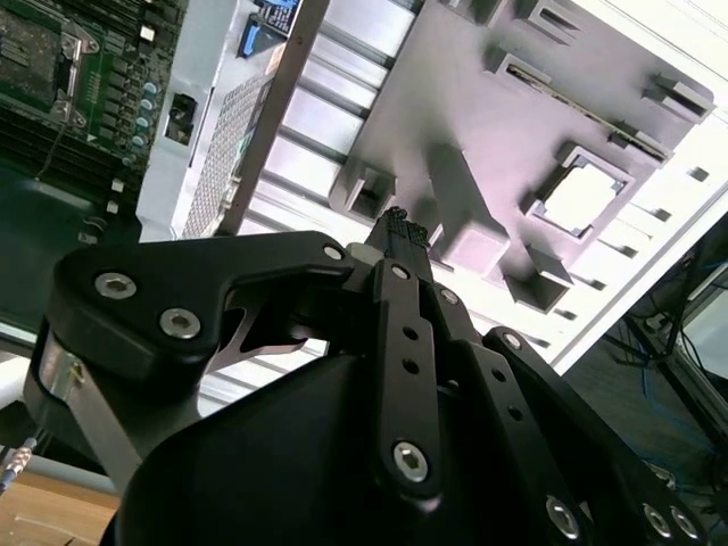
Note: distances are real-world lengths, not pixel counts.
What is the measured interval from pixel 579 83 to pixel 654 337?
3.537 ft

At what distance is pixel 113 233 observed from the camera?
349mm

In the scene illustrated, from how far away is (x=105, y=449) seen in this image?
70 millimetres

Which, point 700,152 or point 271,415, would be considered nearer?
point 271,415

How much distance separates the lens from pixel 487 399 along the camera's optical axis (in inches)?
3.32

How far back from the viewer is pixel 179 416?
0.235 feet

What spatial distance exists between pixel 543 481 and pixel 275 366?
432mm

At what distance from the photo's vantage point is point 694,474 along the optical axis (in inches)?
72.69

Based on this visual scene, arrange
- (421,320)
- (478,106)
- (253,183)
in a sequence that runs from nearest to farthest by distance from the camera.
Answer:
(421,320) < (478,106) < (253,183)

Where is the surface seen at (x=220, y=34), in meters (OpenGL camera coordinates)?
(-0.052, 0.086, -0.163)

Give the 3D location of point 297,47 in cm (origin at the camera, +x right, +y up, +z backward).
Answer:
(-4.3, 15.1, -30.2)

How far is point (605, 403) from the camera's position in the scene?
1.645 m

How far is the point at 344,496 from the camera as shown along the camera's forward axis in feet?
0.202

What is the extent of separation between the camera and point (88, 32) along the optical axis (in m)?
0.298

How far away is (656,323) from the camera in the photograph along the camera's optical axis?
1.361 meters

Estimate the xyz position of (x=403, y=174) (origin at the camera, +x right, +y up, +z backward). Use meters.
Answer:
(0.033, 0.077, -0.360)

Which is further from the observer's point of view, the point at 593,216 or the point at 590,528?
the point at 593,216

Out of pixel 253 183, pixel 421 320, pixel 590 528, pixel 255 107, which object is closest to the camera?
pixel 590 528

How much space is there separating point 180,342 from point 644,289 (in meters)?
0.451

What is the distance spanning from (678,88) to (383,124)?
0.650 ft

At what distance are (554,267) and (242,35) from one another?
298 millimetres
